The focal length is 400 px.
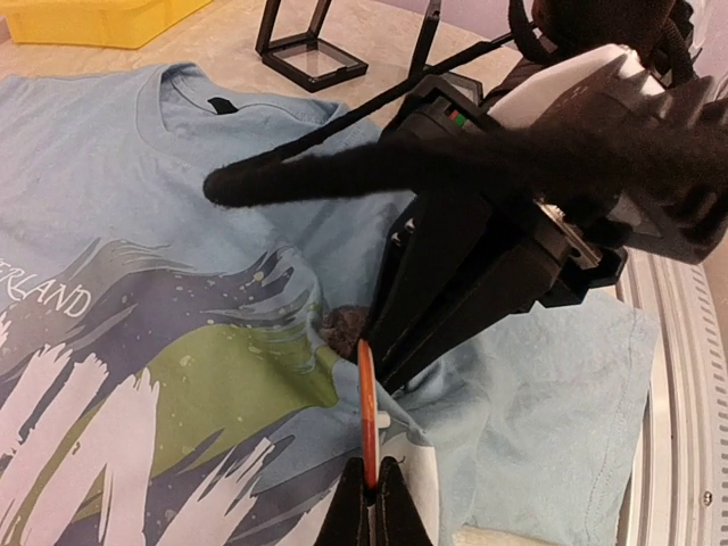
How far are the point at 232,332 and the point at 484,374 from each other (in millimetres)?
120

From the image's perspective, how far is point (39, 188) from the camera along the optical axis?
194 mm

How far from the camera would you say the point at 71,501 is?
0.371 ft

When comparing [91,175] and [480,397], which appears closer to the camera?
[480,397]

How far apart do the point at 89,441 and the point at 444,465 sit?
0.491 feet

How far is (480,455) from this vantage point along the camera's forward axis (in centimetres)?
16.5

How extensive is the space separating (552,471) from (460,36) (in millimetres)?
498

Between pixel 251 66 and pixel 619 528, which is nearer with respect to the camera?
pixel 619 528

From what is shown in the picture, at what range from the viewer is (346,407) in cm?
15.8

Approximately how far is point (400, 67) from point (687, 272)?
334mm

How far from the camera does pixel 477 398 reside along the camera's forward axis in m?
0.18

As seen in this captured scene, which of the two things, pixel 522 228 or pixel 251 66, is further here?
pixel 251 66

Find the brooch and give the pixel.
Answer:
[366,398]

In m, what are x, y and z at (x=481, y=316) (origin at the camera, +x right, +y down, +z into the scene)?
(0.037, 0.014, 0.122)

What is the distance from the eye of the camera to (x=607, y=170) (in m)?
0.06

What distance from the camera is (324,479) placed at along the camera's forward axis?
0.14 meters

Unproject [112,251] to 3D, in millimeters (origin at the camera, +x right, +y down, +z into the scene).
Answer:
(-131, -11, 181)

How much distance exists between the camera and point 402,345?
12.8 centimetres
